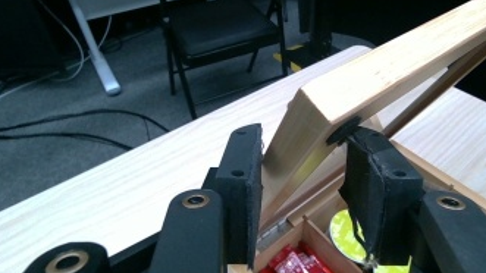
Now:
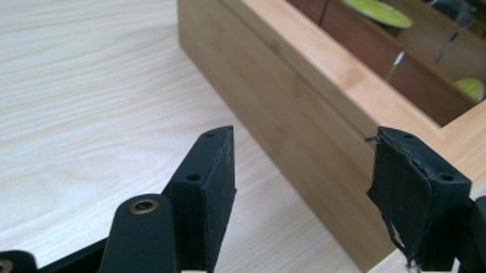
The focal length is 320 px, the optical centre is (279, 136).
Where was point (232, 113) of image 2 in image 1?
out of view
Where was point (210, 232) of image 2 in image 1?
on the gripper
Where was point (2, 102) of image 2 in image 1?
out of view
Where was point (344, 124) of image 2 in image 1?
out of view
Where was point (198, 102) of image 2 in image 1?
out of view
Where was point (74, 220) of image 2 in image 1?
out of view
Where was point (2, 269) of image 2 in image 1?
on the gripper
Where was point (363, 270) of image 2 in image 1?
out of view
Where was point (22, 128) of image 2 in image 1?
out of view
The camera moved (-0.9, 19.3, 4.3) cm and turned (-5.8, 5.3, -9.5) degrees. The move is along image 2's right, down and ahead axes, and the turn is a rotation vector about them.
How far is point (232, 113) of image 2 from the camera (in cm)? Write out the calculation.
Same point in image 1: out of view, so can't triangulate
Estimated depth ≈ 23.7 cm
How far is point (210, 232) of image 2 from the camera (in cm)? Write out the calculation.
Same point in image 1: it moves with the camera, so can't triangulate
Estimated depth ≈ 7.6 cm
